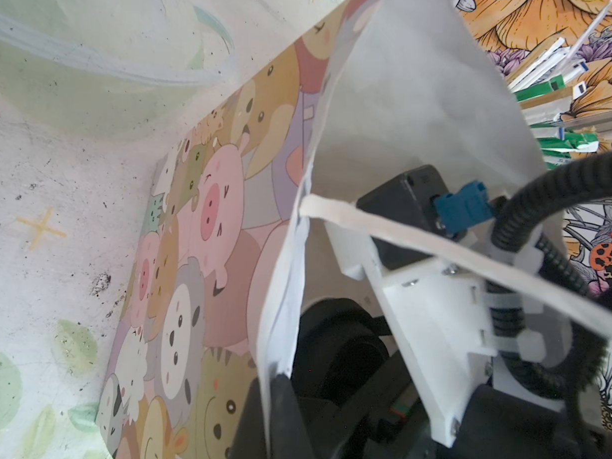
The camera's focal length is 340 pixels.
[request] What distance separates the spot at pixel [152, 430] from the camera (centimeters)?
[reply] 15.7 centimeters
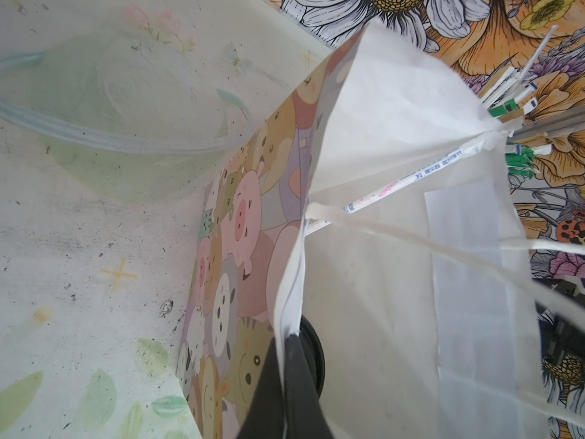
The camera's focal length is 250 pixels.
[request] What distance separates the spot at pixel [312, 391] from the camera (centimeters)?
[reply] 6.9 centimeters
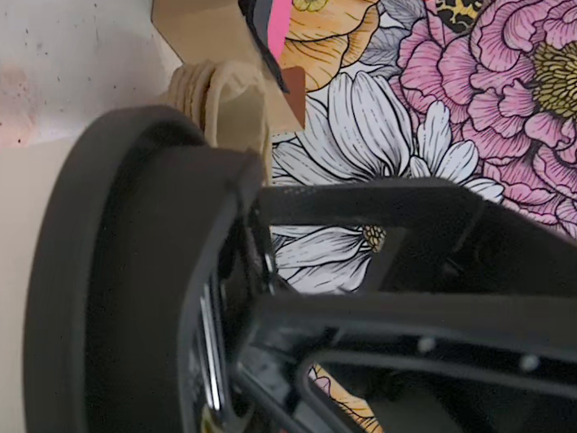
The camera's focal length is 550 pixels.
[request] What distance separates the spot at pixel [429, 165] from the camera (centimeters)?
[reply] 72.5 centimeters
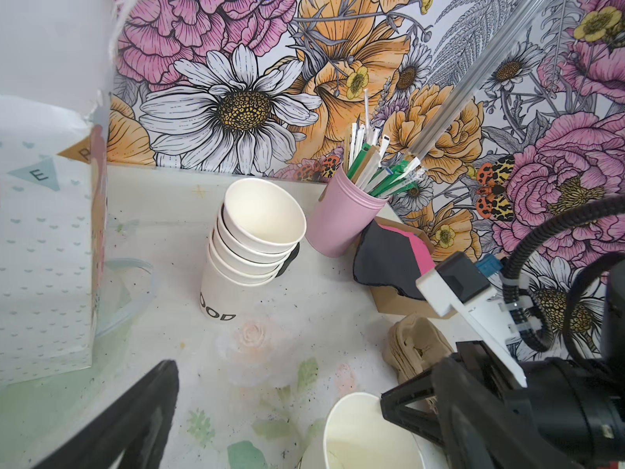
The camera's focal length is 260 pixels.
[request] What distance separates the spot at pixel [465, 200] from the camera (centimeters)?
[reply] 75.8 centimeters
